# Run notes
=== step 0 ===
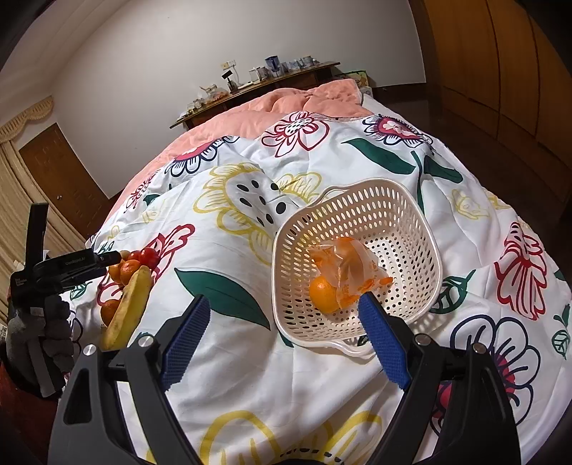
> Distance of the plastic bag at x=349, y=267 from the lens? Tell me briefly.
About 8.3 inches.
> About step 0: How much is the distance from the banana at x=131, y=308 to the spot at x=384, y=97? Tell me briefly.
128.0 inches or so.
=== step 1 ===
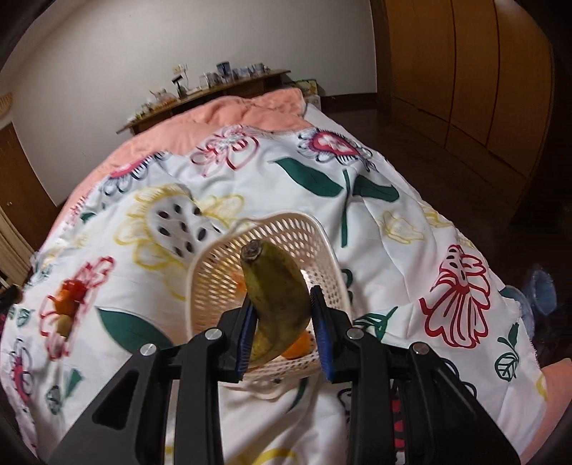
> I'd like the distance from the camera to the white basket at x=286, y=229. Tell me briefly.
Maybe 9.7 inches.
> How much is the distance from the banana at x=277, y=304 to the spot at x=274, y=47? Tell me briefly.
They're about 114.7 inches apart.
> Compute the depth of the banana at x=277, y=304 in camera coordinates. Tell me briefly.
That's 3.8 inches.
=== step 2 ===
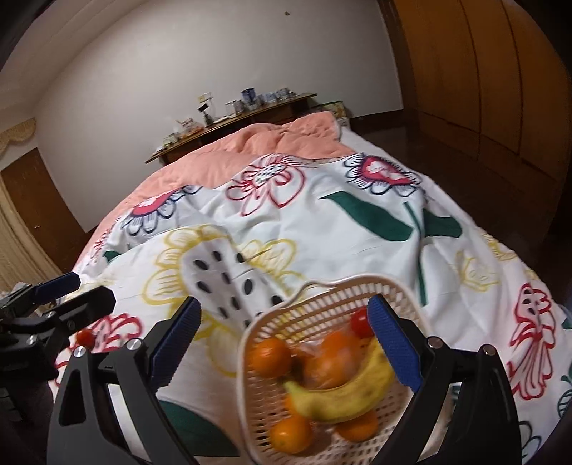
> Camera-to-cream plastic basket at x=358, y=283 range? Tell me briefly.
About 6.9 inches from the camera.
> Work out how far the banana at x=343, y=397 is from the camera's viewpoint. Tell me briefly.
The banana at x=343, y=397 sits about 5.0 inches away.
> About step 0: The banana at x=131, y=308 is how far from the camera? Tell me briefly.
Estimated at 6.7 inches.
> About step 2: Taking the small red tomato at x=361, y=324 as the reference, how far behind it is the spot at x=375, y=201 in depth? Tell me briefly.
Around 6.5 inches, I think.
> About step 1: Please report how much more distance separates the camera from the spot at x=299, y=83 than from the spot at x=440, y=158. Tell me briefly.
By about 34.4 inches.
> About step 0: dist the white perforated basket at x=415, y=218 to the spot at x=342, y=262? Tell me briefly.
About 3.4 inches.
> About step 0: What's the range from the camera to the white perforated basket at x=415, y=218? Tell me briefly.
It's roughly 7.3 inches from the lens.
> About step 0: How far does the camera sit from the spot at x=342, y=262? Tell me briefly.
Close to 8.4 inches.
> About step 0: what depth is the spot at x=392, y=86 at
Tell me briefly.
86.8 inches or so.
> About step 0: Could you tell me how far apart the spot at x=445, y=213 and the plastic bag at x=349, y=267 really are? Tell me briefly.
Roughly 6.5 inches in a straight line.
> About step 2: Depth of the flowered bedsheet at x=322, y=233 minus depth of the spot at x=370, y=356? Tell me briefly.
by 6.1 inches
